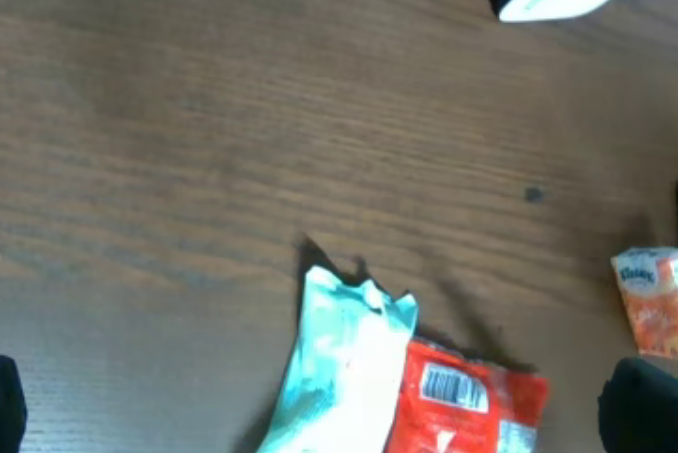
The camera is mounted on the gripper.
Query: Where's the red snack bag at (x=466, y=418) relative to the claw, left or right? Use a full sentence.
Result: In this image, the red snack bag at (x=466, y=418) sits on the gripper's right.
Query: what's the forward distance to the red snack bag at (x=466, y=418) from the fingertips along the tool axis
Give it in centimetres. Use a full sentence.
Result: Measured along the approach axis, the fingertips are short of the red snack bag at (x=466, y=418) by 19.0cm.
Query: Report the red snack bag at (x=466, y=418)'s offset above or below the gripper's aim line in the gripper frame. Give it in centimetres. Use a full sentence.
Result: The up/down offset of the red snack bag at (x=466, y=418) from the tool axis, in the tool frame, is 21.6cm down.
